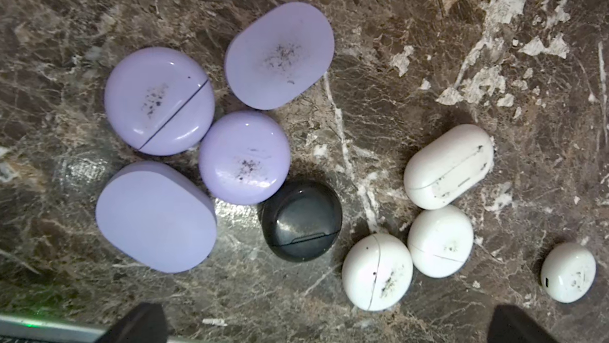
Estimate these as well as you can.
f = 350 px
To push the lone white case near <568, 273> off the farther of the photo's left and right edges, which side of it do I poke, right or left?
right
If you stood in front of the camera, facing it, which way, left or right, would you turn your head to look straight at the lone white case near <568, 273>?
left
